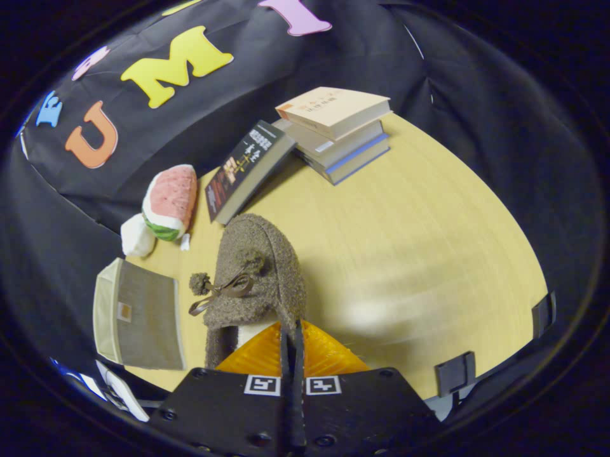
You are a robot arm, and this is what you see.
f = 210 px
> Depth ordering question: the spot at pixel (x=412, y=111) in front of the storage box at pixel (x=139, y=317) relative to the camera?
Nope.
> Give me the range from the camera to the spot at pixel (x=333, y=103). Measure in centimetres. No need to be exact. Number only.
36
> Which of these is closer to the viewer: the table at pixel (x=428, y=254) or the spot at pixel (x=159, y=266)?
table at pixel (x=428, y=254)
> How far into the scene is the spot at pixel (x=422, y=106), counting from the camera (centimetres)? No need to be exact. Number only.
65
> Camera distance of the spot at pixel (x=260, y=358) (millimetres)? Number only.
84
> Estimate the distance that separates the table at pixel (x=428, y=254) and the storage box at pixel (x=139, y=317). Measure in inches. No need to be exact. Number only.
21
